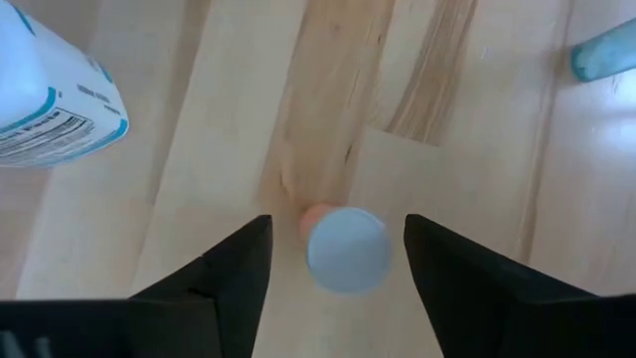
In image pixel coordinates, with x growing rightward, does the white cap @ 350,245 have a smaller x value than the white bottle @ 63,112? Answer: no
To tow the small teal-capped bottle @ 603,56 further from the centre of the photo, which side of it should the rope be tied to, left or right? Answer: right
Which side of the white bottle @ 63,112 needs a block so the small teal-capped bottle @ 603,56 can't slide sideways into it, right or left, from the camera's view? Answer: right
